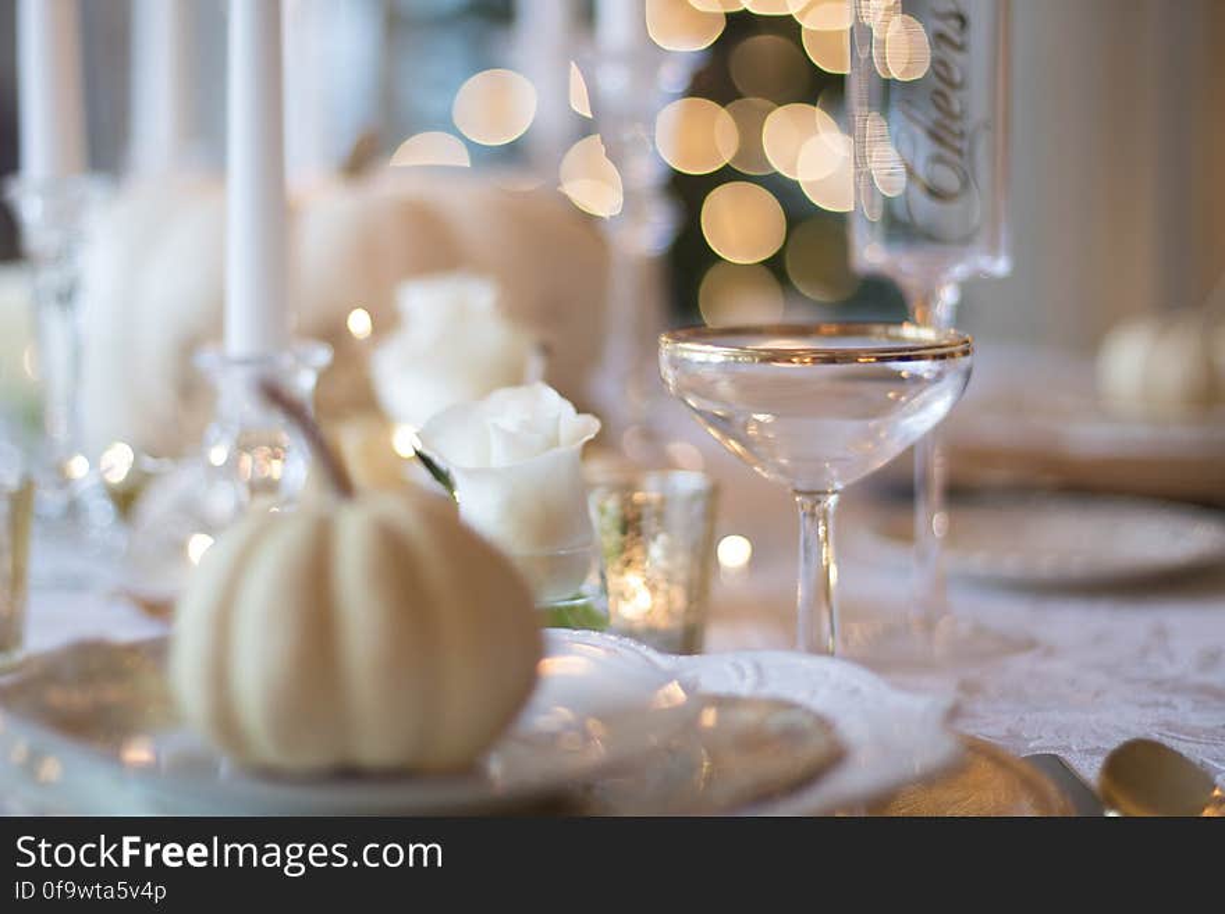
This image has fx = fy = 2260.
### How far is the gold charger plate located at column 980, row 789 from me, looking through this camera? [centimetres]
63.5

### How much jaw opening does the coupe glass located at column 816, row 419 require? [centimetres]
9.9

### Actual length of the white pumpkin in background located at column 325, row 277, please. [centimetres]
27.5

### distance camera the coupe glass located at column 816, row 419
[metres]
0.677

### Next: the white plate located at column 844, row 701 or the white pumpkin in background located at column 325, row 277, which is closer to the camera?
white plate

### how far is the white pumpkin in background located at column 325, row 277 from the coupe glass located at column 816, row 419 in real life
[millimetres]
517

